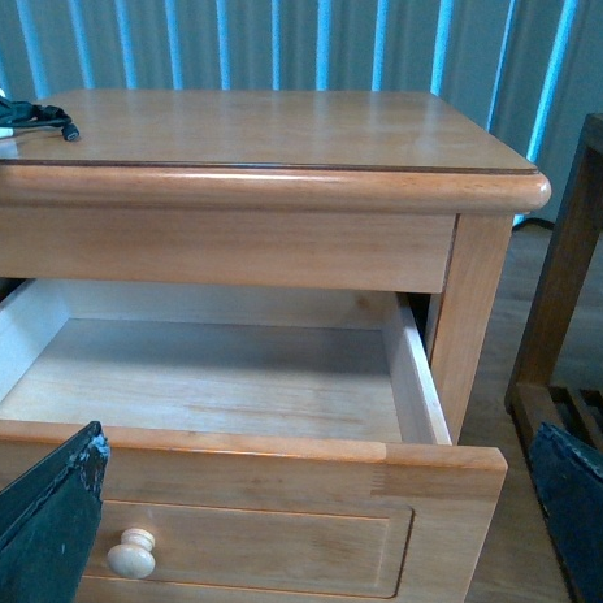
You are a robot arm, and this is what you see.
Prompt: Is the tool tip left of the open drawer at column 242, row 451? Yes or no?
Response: no

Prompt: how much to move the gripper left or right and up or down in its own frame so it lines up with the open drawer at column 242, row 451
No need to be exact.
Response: 2 centimeters to the left, then 11 centimeters down

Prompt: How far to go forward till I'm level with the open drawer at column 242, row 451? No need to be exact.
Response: approx. 10 centimeters

